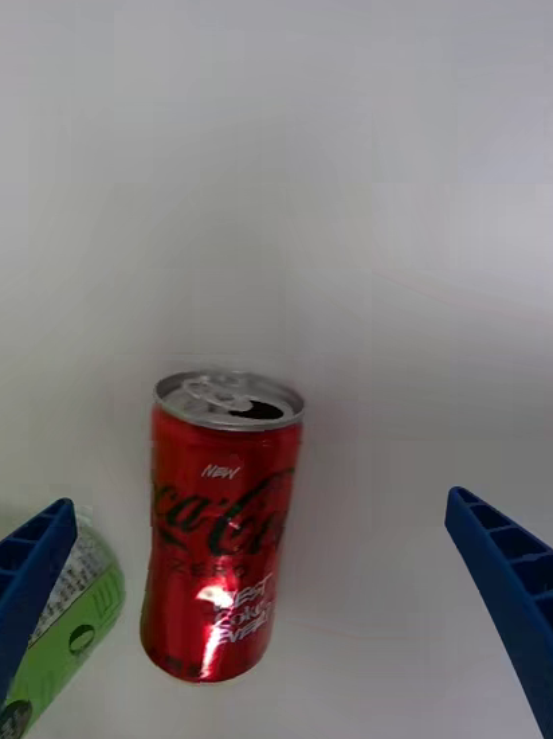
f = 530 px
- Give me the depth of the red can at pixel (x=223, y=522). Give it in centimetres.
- roughly 16.7 centimeters
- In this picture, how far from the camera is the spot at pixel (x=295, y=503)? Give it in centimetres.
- roughly 21.7 centimeters
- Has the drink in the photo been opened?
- Yes, it has been opened.
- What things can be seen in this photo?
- A drink can, a green and white item, and two blue gripper fingers.
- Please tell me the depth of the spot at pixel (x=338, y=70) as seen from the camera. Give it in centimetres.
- roughly 17.1 centimeters
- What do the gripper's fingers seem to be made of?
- They seem to be made of plastic.
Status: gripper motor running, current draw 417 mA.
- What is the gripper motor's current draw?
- The gripper motor's current draw is 417 mA.
